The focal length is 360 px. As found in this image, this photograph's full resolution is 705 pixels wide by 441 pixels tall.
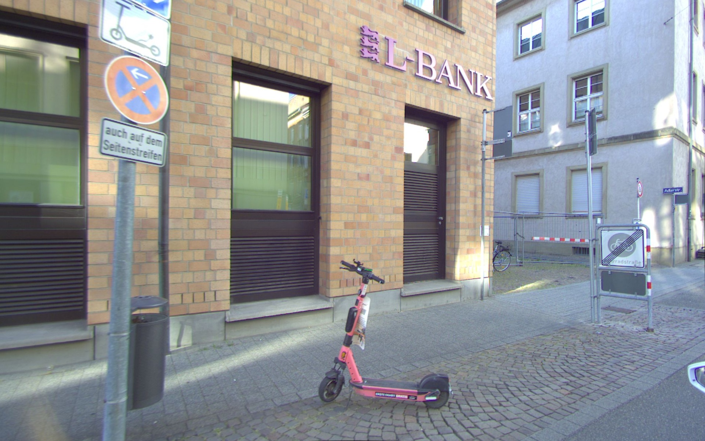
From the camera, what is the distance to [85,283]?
389cm

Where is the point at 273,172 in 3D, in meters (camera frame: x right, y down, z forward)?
(-1.28, -0.76, 5.64)

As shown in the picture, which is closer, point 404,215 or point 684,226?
point 404,215

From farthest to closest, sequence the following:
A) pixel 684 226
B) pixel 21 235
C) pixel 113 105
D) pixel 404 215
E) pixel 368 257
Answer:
pixel 684 226, pixel 404 215, pixel 368 257, pixel 21 235, pixel 113 105

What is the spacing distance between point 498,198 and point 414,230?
14918mm

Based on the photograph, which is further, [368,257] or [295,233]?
[368,257]

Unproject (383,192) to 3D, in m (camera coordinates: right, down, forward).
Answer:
(0.48, -0.50, 6.12)

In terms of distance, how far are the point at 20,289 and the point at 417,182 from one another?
6026 millimetres

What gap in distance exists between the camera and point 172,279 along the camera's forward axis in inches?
170

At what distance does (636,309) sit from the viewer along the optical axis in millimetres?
7091

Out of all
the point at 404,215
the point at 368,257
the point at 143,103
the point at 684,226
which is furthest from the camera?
the point at 684,226

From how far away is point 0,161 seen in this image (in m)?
4.02

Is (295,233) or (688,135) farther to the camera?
(688,135)

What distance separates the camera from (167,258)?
427cm

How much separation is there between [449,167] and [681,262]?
1327 cm

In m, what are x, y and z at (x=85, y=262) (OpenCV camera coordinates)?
(-2.94, 0.41, 3.93)

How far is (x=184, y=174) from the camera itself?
171 inches

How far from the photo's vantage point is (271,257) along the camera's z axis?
17.6ft

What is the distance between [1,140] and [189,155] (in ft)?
6.41

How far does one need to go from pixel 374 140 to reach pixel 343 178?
2.95ft

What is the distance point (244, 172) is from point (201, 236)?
51.1 inches

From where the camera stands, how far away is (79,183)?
413 centimetres

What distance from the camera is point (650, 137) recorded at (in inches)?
582
